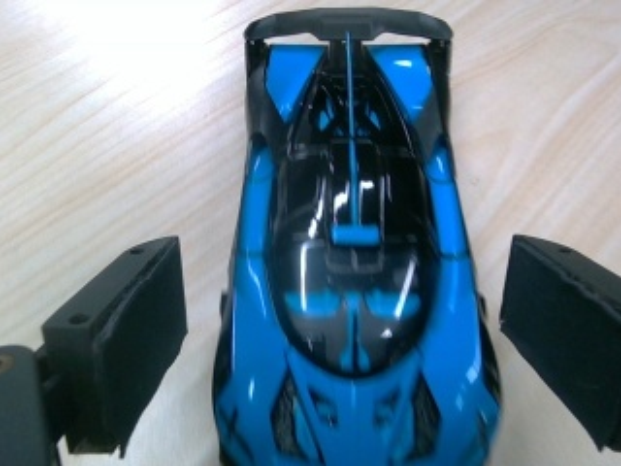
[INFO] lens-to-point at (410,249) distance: 105 mm
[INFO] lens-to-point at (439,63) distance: 134 mm
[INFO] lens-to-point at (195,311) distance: 129 mm
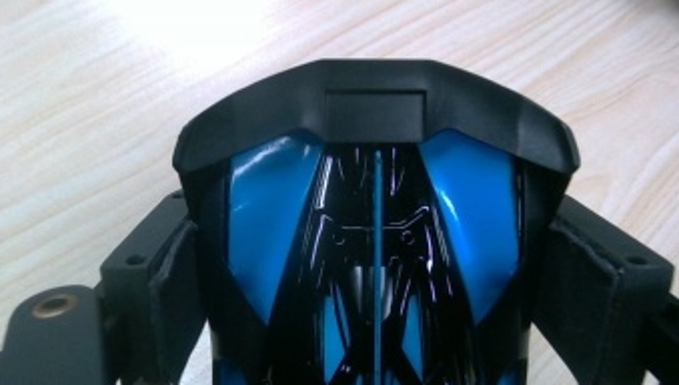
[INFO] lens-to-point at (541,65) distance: 219 mm
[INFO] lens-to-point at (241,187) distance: 74 mm
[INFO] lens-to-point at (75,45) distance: 205 mm
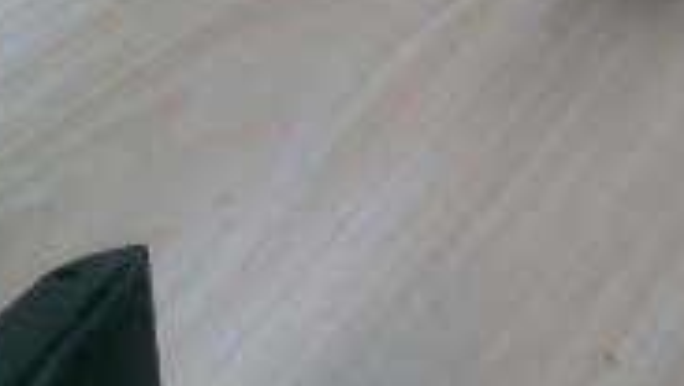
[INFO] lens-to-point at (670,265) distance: 175 mm
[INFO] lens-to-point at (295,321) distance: 160 mm
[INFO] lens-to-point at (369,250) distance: 170 mm
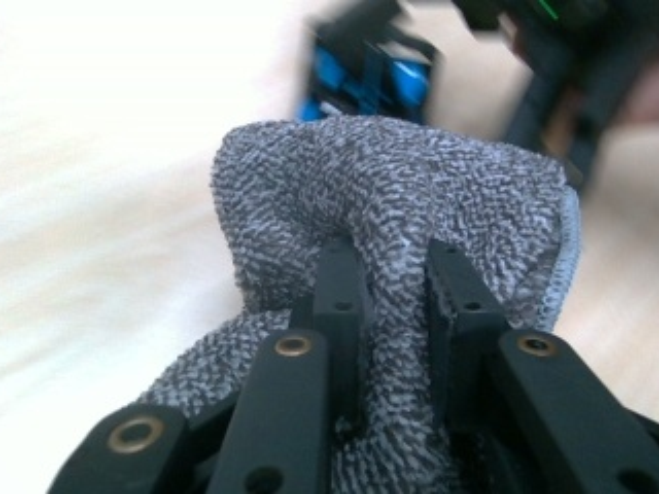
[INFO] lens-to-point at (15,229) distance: 195 mm
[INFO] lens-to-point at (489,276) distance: 94 mm
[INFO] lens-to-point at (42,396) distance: 167 mm
